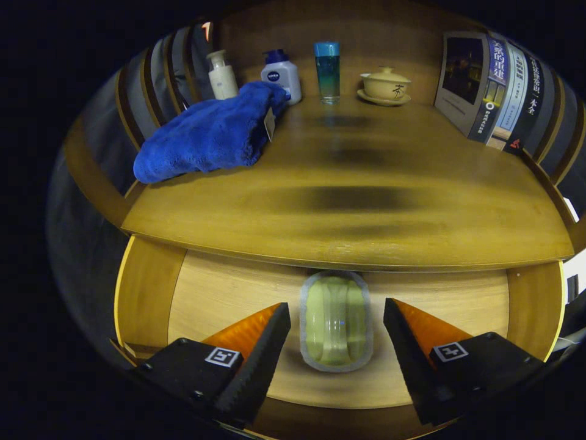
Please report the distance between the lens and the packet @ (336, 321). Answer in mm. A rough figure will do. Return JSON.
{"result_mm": 181}
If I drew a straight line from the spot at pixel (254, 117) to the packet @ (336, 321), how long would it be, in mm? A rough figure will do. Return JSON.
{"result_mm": 245}
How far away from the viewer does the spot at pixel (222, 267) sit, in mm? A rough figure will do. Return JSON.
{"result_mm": 273}
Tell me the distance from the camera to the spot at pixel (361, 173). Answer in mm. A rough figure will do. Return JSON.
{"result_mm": 157}
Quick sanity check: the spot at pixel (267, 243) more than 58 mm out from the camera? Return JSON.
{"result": true}
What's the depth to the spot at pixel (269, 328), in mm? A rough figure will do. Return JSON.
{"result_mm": 105}
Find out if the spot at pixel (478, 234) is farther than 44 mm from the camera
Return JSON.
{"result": true}
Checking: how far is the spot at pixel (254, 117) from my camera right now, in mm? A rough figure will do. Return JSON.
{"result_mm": 161}
